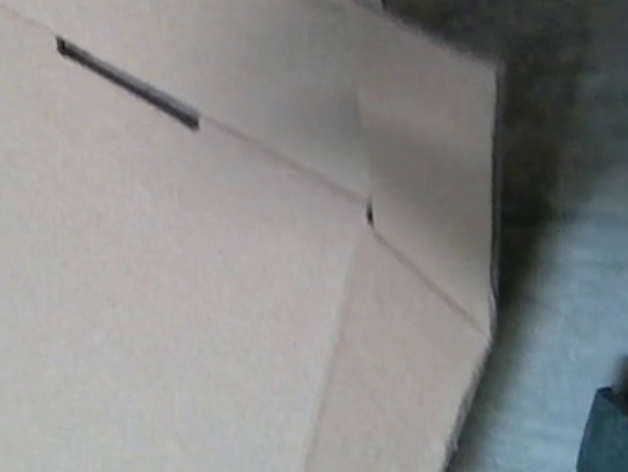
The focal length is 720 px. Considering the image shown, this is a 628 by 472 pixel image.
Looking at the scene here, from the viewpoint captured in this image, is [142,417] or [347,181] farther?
[142,417]

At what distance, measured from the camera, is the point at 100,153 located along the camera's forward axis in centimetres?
16.3

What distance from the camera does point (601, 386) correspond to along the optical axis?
10.2cm

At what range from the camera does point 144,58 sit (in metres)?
0.142

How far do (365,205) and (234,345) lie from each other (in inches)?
1.96

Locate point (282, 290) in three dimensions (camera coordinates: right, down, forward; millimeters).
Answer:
(-6, 10, 136)

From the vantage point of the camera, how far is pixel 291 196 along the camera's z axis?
0.418ft

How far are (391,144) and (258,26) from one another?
3.3 cm

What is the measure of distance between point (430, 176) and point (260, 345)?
5.7 cm

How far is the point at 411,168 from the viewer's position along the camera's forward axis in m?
0.107

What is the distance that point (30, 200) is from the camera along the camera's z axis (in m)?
0.189

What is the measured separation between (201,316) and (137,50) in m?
0.057

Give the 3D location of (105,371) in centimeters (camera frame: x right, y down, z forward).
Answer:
(-5.5, 3.5, 18.9)

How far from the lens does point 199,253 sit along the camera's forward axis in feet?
0.490

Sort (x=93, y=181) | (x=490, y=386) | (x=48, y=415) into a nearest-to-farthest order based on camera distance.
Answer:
(x=490, y=386) < (x=93, y=181) < (x=48, y=415)

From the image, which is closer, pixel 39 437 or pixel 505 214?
pixel 505 214

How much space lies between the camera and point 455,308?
111mm

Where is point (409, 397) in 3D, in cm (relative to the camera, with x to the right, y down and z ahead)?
(1.6, 2.6, 12.3)

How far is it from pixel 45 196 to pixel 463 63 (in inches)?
5.04

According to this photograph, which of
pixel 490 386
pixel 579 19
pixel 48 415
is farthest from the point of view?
pixel 48 415

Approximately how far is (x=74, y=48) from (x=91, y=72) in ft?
0.034

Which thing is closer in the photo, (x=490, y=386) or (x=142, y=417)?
(x=490, y=386)

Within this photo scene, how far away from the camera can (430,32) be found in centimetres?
10.0
